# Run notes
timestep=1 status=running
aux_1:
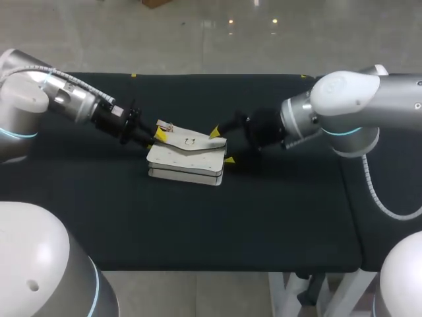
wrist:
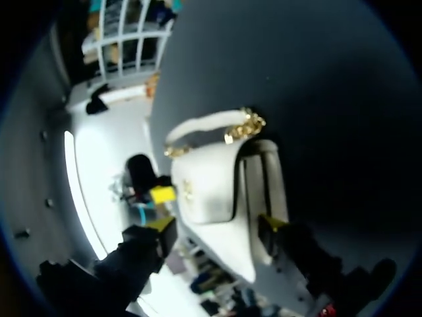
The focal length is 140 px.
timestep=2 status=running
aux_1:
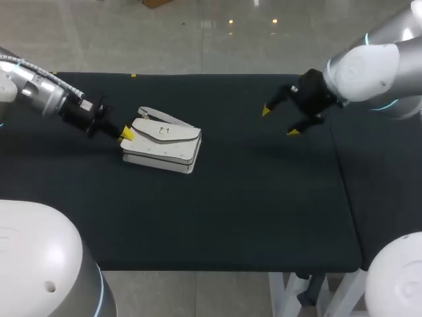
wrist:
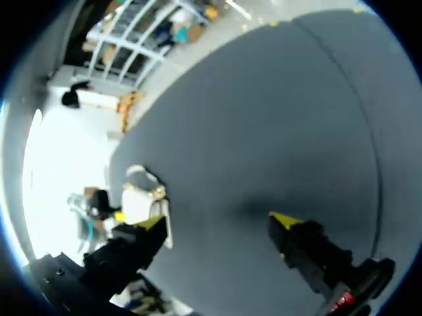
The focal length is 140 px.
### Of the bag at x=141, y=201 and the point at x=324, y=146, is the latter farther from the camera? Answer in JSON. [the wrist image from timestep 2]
{"value": false}

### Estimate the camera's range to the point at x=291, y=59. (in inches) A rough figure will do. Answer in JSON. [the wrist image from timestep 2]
{"value_in": 6}

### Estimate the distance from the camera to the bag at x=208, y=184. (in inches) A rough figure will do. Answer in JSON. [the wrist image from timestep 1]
{"value_in": 5}

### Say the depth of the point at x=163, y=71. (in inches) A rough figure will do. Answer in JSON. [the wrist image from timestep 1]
{"value_in": 13}

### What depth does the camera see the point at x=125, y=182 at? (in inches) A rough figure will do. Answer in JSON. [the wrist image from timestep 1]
{"value_in": 12}

